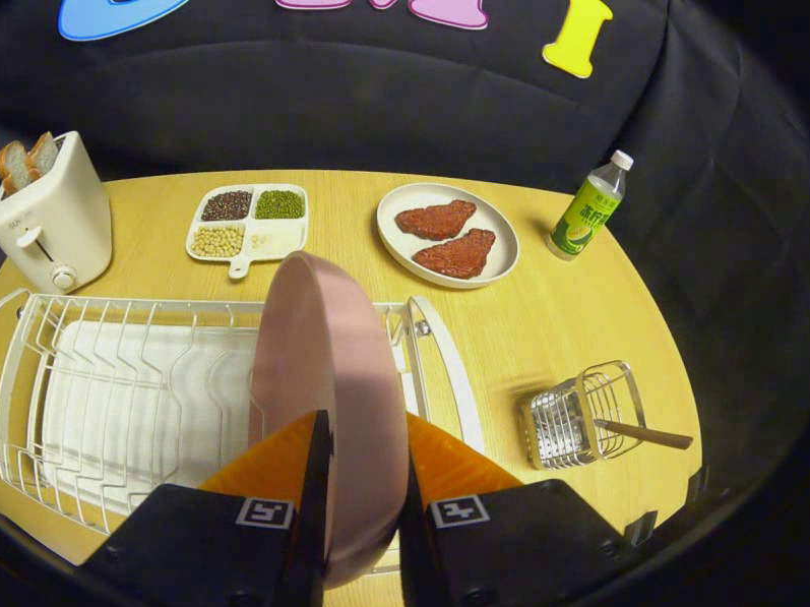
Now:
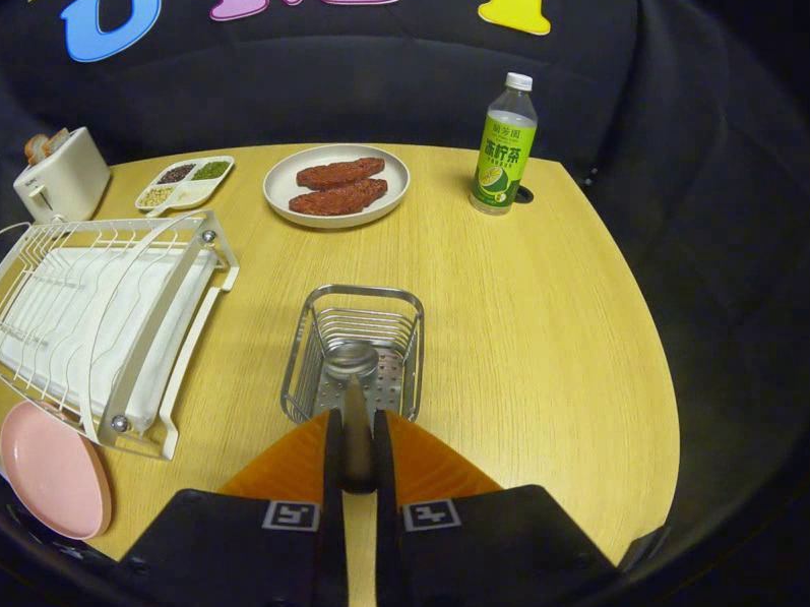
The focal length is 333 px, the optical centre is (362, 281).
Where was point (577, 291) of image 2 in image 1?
[632, 323]
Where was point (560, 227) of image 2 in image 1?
[607, 268]
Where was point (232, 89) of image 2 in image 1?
[280, 97]
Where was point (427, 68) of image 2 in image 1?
[488, 102]
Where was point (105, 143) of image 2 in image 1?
[95, 153]
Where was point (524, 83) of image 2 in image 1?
[626, 163]
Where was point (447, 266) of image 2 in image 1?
[562, 317]
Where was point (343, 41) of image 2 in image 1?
[419, 61]
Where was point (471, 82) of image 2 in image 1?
[518, 118]
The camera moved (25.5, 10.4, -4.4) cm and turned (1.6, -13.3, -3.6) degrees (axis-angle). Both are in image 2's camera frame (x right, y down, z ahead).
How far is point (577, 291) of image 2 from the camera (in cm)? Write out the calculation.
Same point in image 1: (632, 323)
Lens distortion: too large to triangulate
Depth by eye ≈ 33.6 cm
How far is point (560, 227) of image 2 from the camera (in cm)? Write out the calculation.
Same point in image 1: (607, 268)
Lens distortion: too large to triangulate
Depth by eye ≈ 41.1 cm
